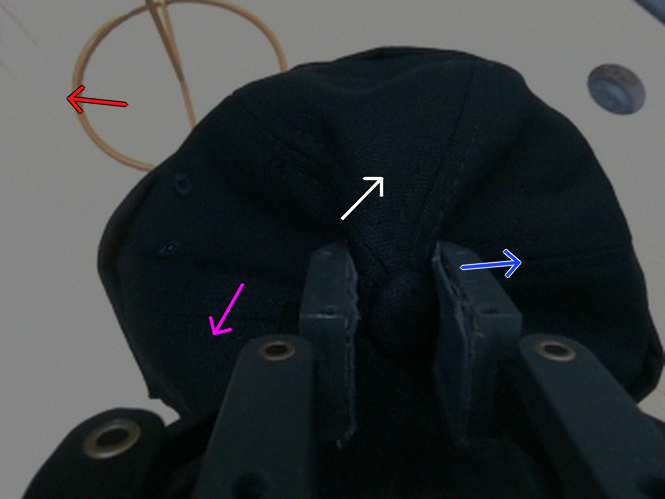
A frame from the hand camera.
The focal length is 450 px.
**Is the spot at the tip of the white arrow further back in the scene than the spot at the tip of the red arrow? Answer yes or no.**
No

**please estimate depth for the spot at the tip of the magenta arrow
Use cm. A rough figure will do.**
13 centimetres

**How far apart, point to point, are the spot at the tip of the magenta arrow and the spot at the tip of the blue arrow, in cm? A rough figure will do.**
9 centimetres

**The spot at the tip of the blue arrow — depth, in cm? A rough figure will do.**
12 centimetres

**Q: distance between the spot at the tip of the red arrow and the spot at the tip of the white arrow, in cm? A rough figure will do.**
32 centimetres

